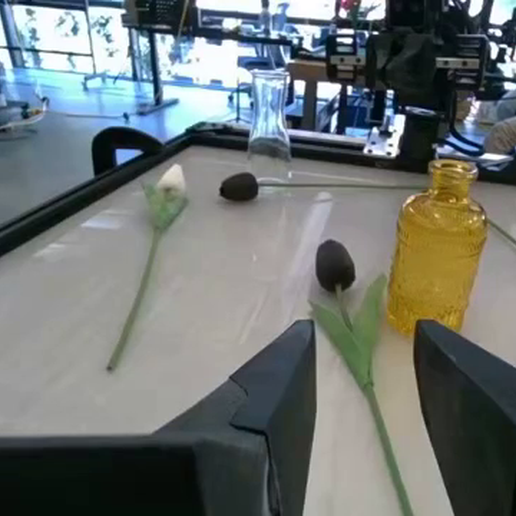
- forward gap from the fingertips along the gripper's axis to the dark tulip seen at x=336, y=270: 27 cm
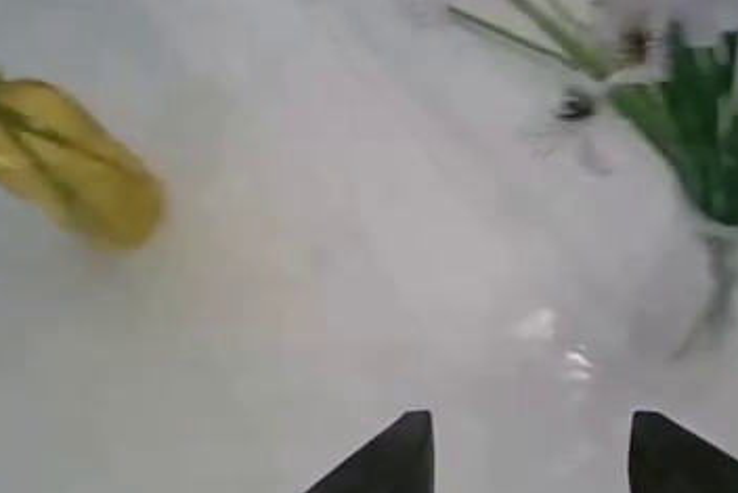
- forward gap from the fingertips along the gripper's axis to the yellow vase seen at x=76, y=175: 30 cm
